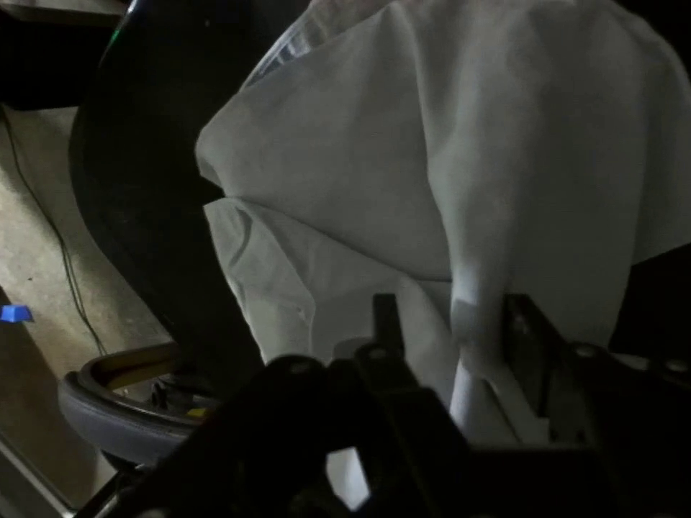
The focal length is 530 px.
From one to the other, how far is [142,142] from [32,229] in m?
1.650

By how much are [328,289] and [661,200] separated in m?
0.140

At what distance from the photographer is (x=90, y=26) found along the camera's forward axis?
63.9 cm

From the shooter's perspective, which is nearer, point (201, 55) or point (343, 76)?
point (343, 76)

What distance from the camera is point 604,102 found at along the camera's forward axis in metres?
0.179

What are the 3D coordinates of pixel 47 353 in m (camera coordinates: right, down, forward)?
(-1.092, 0.348, 1.964)

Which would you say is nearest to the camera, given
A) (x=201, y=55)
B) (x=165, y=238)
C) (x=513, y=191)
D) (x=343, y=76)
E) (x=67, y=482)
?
(x=513, y=191)

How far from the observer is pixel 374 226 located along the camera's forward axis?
23.8 cm

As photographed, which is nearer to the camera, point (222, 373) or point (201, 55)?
point (201, 55)

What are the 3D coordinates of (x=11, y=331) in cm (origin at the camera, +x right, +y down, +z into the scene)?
(-125.5, 27.3, 201.8)

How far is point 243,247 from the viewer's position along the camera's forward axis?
10.81 inches

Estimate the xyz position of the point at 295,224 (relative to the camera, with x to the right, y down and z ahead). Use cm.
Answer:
(-2.4, -1.6, 25.2)

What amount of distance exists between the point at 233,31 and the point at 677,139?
23.8 cm

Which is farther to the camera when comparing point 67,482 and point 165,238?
point 67,482

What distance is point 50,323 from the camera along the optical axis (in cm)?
189.1

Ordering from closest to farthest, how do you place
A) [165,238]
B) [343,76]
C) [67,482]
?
[343,76], [165,238], [67,482]

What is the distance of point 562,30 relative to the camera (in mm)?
179

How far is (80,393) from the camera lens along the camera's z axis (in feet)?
2.471

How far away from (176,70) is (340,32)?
0.485 ft

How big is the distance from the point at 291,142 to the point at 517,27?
0.108 metres

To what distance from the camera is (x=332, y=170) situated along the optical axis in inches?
9.43

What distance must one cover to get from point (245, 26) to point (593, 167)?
0.213 metres

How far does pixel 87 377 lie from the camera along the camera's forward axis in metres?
0.795
